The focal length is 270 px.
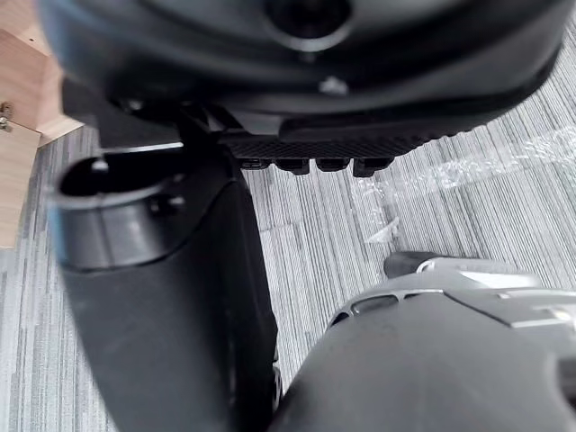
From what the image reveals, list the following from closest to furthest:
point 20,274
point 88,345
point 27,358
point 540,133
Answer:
point 88,345
point 540,133
point 27,358
point 20,274

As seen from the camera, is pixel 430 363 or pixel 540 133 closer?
pixel 430 363

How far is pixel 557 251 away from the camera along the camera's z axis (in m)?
0.503

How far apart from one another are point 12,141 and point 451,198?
4.731ft

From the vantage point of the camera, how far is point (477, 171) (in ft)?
1.890

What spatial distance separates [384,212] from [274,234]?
27.6 centimetres

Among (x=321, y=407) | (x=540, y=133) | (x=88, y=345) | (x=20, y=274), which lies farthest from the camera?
(x=20, y=274)

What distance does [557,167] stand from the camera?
1.737ft

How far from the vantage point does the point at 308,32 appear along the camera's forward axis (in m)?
0.043

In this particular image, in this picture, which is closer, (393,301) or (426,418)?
(426,418)

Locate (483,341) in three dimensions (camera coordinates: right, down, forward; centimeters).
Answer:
(5.9, 3.8, 8.4)

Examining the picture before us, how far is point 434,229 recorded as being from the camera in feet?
1.906

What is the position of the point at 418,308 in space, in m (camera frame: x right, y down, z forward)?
(0.052, 0.036, 0.112)

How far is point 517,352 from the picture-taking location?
0.255ft

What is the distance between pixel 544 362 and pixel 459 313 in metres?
0.030

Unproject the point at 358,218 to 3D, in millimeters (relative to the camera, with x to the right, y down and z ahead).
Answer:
(153, -4, 639)

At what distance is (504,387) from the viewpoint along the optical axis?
67 mm

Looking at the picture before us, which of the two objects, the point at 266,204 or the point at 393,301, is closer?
the point at 393,301

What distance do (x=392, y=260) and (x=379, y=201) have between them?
141 millimetres

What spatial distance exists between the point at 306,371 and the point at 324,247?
568 mm

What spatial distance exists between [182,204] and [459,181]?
0.660m

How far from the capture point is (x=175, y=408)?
1.86 inches

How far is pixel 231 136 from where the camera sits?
0.204 ft
